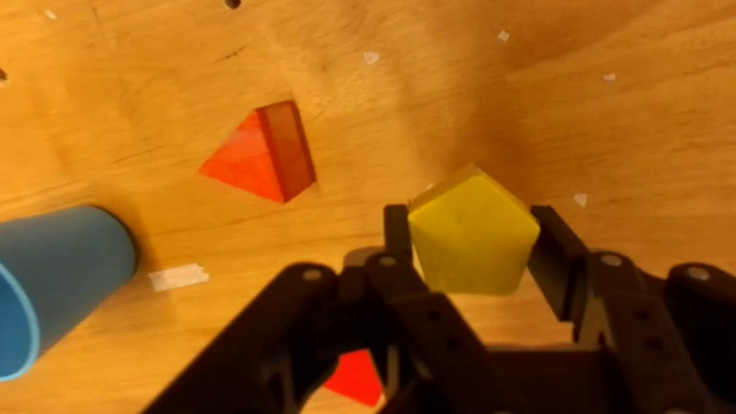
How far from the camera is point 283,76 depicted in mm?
247

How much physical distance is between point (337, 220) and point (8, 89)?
20.9cm

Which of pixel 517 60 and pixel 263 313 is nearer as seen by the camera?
pixel 263 313

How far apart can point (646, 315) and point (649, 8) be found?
164 millimetres

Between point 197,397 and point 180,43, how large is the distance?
0.720 ft

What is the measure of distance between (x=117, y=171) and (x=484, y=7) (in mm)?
221

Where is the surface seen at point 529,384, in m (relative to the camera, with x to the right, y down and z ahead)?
(0.028, 0.031, 0.085)

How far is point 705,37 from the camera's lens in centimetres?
20.0

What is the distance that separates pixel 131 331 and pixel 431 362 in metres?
0.297

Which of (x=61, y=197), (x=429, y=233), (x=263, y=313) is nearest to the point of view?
(x=263, y=313)

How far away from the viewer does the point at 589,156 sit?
0.222 meters

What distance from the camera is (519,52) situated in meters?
0.217

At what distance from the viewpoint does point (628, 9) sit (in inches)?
8.01

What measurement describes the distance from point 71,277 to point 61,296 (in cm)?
1.1

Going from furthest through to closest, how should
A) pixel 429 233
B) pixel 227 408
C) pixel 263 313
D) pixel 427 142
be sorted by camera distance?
pixel 427 142, pixel 429 233, pixel 263 313, pixel 227 408

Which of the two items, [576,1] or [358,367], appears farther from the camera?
[358,367]

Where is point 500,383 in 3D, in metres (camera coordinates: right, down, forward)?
(0.020, 0.027, 0.075)

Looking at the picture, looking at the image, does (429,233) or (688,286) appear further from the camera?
(429,233)

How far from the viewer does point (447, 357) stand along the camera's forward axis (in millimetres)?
84

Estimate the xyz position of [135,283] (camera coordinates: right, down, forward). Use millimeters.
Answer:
(-144, 48, 312)

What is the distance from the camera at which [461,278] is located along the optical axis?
0.516 ft

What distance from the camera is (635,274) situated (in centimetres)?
11.8

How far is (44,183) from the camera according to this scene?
307 millimetres
